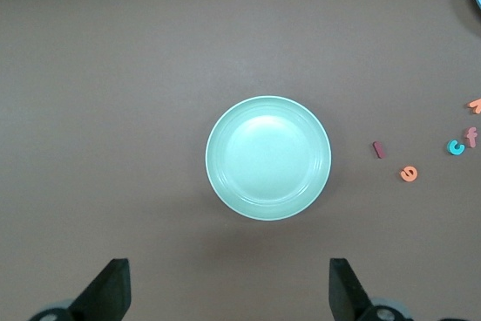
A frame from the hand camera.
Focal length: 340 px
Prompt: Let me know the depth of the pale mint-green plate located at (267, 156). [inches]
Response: Looks like 21.7 in.

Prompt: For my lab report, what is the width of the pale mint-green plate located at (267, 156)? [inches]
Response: Approximately 7.7 in.

